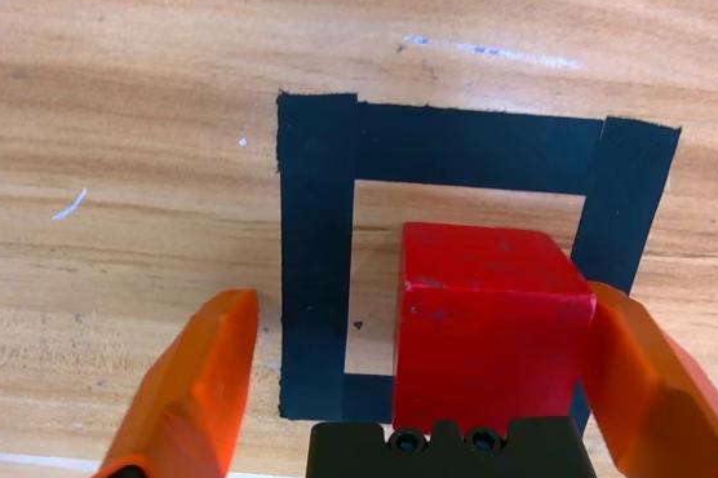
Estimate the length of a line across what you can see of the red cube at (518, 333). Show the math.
Physical span ~ 4.0 cm
Opposite edges: (396, 325), (587, 338)
Apparent span = sqrt((587 - 396)**2 + (338 - 325)**2) = 191 px
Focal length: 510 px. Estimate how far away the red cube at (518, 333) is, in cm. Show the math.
Distance from the camera = focal length * physical span / apparent span = 510 * 4.0 / 191 = 10.7 cm
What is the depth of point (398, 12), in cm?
11.9
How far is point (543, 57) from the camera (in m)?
0.122
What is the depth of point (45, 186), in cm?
13.9
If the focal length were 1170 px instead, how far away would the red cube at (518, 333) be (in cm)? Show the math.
Distance from the camera = focal length * physical span / apparent span = 1170 * 4.0 / 191 = 24.5 cm
